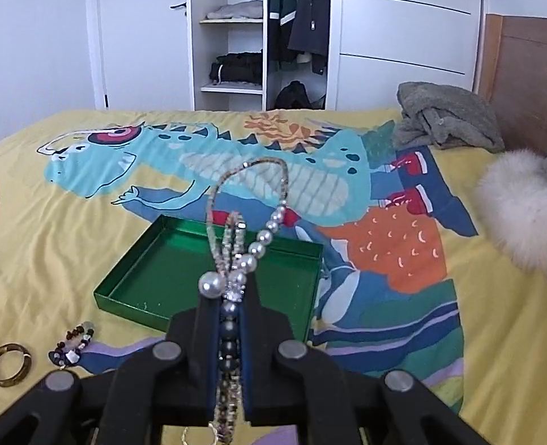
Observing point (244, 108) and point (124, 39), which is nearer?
point (244, 108)

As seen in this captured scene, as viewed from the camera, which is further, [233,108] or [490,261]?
[233,108]

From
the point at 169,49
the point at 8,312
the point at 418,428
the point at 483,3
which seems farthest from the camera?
the point at 169,49

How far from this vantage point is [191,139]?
101.1 centimetres

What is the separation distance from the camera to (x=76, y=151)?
3.077 feet

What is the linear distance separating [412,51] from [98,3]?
2242mm

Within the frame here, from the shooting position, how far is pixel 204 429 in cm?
33.5

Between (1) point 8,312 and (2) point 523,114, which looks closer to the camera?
(1) point 8,312

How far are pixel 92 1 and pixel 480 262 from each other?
9.372ft

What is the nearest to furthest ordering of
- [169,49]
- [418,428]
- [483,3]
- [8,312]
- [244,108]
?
1. [418,428]
2. [8,312]
3. [483,3]
4. [244,108]
5. [169,49]

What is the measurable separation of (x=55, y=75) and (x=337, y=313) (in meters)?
2.499

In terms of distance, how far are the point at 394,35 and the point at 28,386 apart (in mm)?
1730

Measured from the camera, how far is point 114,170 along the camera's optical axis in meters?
0.827

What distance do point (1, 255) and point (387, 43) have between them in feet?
5.374

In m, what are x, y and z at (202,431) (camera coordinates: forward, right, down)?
(0.333, -0.071, 0.235)

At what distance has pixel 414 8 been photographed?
4.175 ft

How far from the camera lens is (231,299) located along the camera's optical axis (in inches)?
4.22

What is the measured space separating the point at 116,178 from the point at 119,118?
0.602m

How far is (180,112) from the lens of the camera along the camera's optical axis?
4.424 feet

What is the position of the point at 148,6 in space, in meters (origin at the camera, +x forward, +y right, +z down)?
(1.984, -0.851, -1.514)

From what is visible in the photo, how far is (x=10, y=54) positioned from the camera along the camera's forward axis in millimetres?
1517

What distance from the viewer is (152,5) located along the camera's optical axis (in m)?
1.975

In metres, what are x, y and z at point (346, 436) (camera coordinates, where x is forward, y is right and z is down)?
(0.057, 0.015, 0.041)
